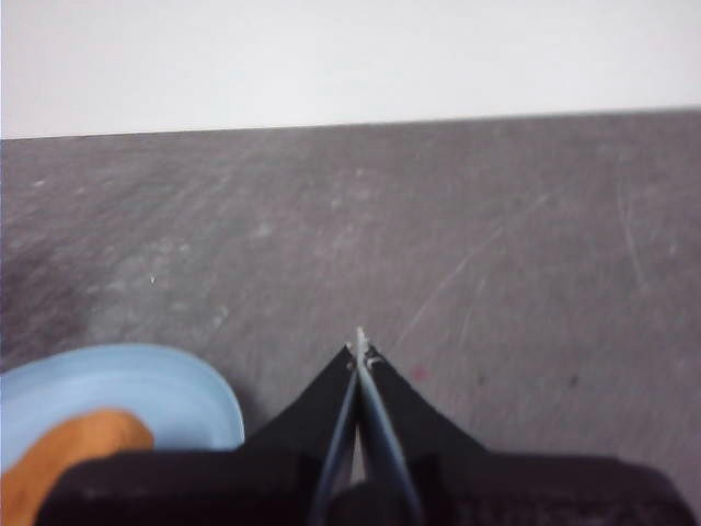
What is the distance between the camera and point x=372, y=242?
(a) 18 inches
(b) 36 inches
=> a
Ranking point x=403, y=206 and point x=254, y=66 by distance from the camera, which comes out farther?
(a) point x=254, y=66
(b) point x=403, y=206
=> a
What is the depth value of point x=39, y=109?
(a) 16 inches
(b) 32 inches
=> b
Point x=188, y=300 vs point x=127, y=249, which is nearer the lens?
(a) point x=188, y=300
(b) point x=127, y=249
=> a
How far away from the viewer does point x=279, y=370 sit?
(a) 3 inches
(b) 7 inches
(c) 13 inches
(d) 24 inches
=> c
